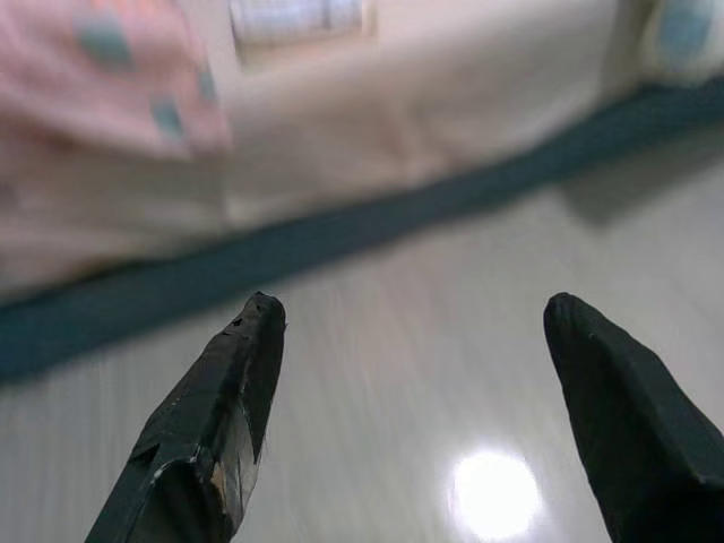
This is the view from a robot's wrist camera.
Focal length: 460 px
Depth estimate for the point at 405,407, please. 0.776 meters
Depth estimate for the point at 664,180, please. 1.037 meters
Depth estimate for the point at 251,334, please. 0.088 meters
